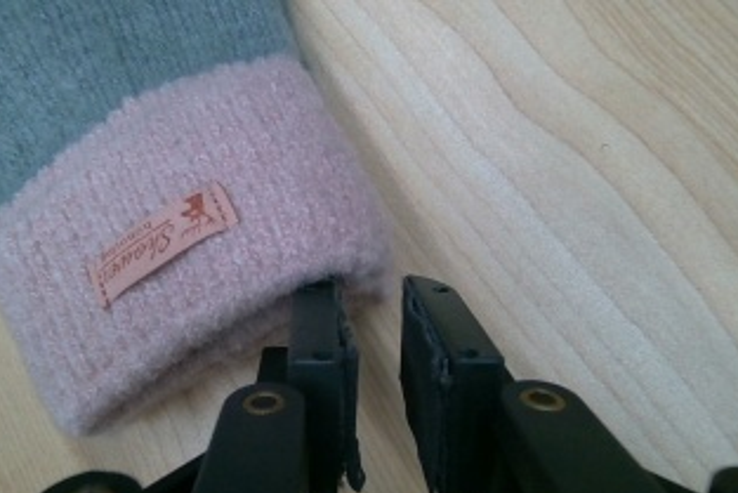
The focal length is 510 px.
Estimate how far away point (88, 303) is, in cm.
10.1
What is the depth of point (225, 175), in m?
0.103
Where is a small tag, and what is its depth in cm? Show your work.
Position in the image: (196, 218)
Edges: (93, 283), (226, 198)
Apparent size = sqrt((226 - 93)**2 + (283 - 198)**2) = 158 px
True size ~ 3.1 cm
Depth = focal length * true size / apparent size = 510 * 3.1 / 158 = 10.0 cm
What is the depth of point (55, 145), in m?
0.129
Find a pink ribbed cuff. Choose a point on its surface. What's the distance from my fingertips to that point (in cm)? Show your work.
Where the fingertips would meet: at (367, 312), depth ~ 11.2 cm
Pink ribbed cuff: at (234, 128), depth ~ 10.7 cm
Ahead = object depth - fingertip depth = 10.7 - 11.2 = -0.5 cm
Right of the fingertips ~ -2.8 cm
Down from the fingertips ~ -3.9 cm
Total distance = sqrt(ahead**2 + right**2 + down**2) = sqrt((-0.5)**2 + (-2.8)**2 + (-3.9)**2) = 4.8 cm
